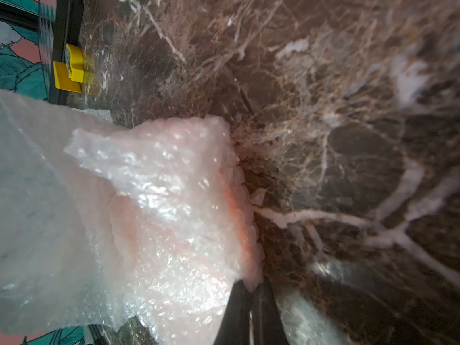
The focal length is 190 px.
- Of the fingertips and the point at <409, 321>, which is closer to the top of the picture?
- the fingertips
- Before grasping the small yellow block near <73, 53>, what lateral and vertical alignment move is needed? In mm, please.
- left by 285 millimetres; up by 115 millimetres
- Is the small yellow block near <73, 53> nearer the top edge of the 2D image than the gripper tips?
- yes
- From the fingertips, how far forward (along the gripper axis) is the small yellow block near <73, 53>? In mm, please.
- 298 millimetres
